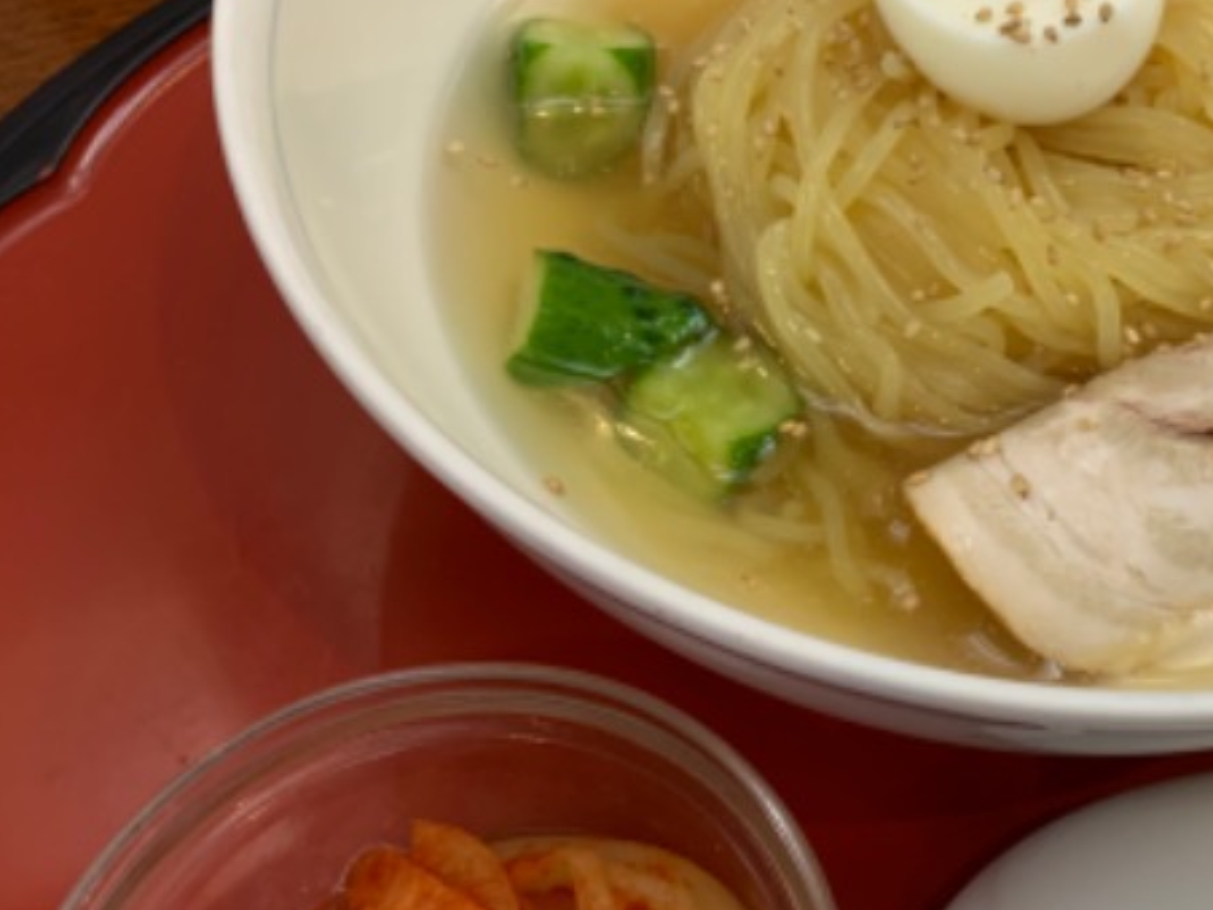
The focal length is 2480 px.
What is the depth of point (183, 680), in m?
0.340
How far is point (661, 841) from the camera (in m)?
0.331
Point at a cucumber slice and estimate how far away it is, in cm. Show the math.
Pixel: (599, 323)
Edge pixels: (521, 326), (715, 320)
Size in pixels = sqrt((715 - 521)^2 + (326 - 320)^2) = 194 px
True size ≈ 2.8 cm
Depth = focal length * true size / size in pixels = 2480 * 2.8 / 194 = 35.8 cm
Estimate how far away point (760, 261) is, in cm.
37.0
